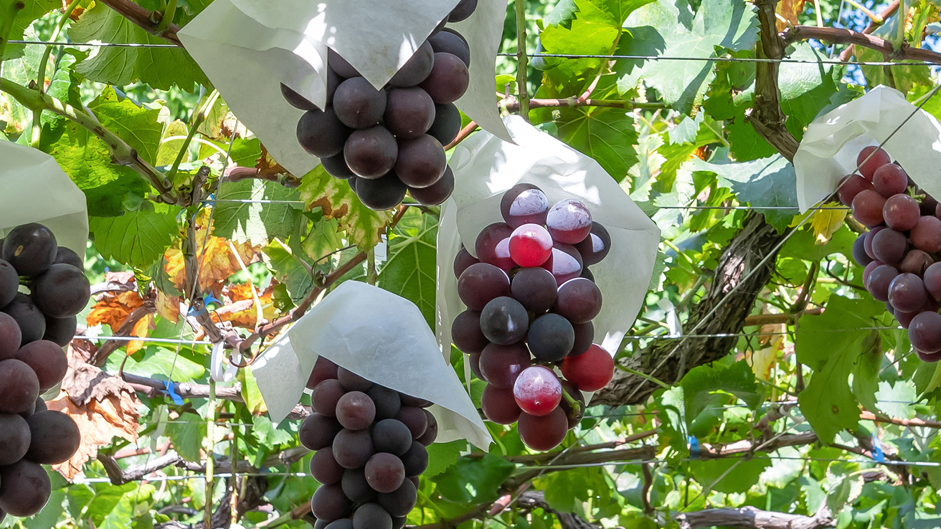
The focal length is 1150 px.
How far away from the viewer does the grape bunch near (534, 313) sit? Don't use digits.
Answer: seventy-six centimetres
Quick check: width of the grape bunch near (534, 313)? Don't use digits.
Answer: ten centimetres
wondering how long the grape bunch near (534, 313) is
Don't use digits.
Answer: seventeen centimetres
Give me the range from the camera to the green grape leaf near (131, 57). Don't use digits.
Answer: one hundred thirteen centimetres
